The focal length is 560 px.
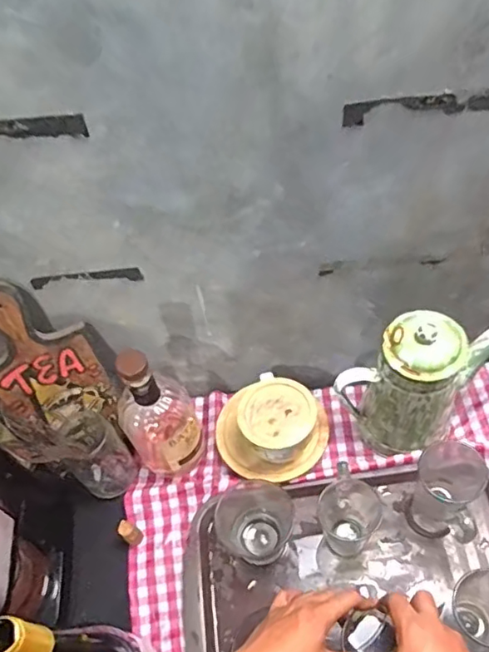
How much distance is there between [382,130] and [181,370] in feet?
1.42

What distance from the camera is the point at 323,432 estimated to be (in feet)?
2.51

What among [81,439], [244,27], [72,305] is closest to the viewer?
[244,27]

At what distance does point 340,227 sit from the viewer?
2.069 feet

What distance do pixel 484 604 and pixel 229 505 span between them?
0.34 metres

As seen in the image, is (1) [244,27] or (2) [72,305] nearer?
(1) [244,27]

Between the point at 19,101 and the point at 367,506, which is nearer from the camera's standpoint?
the point at 19,101

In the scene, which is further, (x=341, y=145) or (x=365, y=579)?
(x=365, y=579)

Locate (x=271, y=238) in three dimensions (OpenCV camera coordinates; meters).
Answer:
(0.031, -0.091, 0.642)

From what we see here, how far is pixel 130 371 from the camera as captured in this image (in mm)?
625

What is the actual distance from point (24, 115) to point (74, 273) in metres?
0.19

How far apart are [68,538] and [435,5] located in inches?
28.02

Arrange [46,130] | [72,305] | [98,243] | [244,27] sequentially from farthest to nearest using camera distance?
[72,305] > [98,243] > [46,130] > [244,27]

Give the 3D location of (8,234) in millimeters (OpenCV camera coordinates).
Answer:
(-241, -88, 619)

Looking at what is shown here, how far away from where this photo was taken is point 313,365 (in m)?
0.84

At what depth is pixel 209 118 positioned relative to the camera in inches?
20.91

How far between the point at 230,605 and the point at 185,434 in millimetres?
225

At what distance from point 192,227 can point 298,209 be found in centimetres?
11.3

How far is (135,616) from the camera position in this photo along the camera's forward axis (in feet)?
2.19

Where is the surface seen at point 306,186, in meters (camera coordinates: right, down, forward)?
(0.064, -0.134, 0.591)

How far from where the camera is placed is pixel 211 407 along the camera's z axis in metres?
0.84

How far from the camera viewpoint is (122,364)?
2.061 ft

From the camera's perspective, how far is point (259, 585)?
2.219ft
